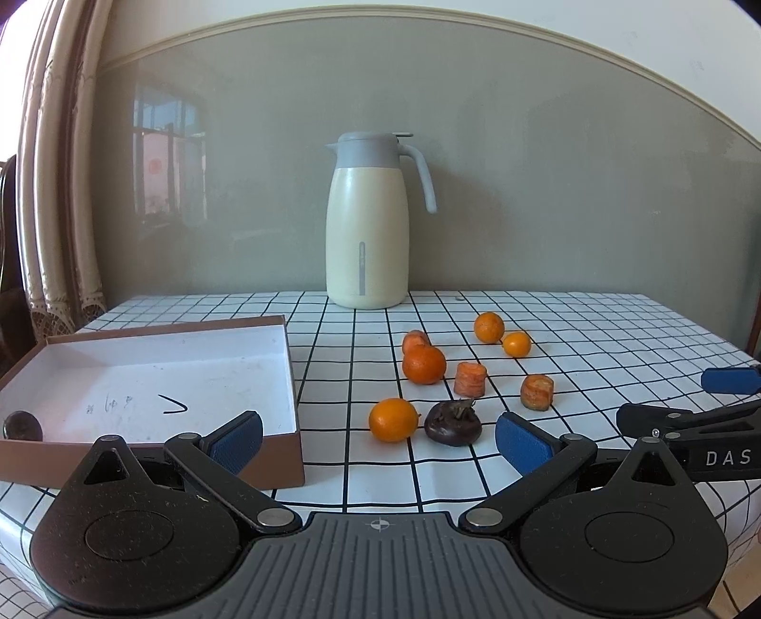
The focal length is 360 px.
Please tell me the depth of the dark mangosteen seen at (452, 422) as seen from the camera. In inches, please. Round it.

Roughly 10 inches

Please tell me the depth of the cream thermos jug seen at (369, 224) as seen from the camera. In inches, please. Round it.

Roughly 20 inches

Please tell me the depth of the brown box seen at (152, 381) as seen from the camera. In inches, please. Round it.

Roughly 13 inches

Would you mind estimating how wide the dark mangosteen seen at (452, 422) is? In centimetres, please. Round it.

Roughly 4 centimetres

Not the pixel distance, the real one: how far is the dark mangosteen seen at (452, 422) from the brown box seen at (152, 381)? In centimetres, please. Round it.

Roughly 31 centimetres

